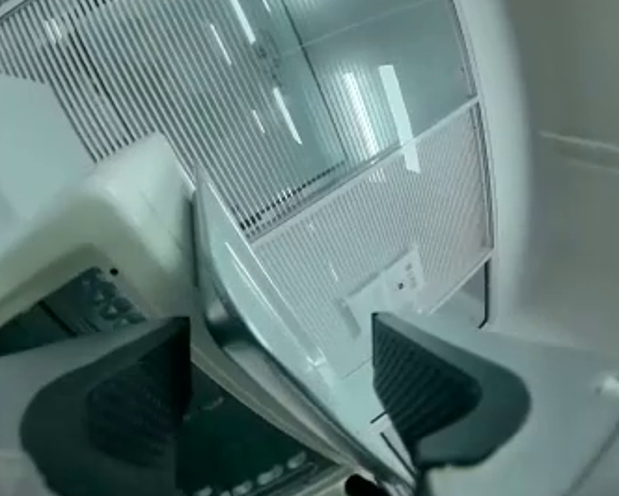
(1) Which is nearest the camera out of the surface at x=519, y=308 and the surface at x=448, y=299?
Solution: The surface at x=448, y=299
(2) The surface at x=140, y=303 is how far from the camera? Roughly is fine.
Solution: 109 mm
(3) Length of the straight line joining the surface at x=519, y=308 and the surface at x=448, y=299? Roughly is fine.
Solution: 1297 mm
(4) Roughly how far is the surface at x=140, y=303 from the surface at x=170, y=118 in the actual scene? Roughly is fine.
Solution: 819 mm
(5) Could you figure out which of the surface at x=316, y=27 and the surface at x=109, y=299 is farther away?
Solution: The surface at x=316, y=27
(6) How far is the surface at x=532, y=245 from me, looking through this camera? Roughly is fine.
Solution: 2171 mm
